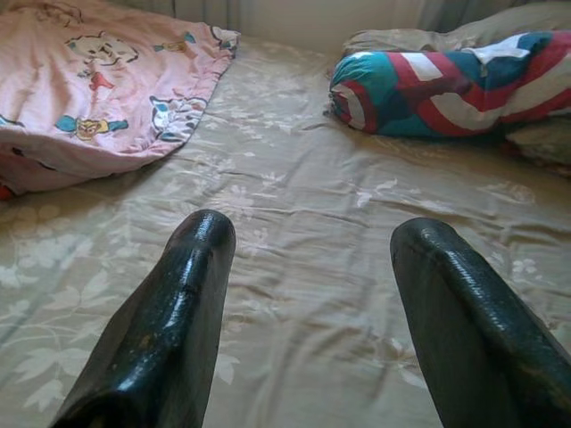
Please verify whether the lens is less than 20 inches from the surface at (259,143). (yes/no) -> no
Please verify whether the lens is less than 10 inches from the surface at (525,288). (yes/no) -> no
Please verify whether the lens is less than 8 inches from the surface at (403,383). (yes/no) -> no
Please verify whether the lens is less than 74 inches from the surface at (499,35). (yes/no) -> yes
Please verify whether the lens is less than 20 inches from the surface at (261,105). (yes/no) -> no
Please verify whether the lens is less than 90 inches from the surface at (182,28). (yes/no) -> yes
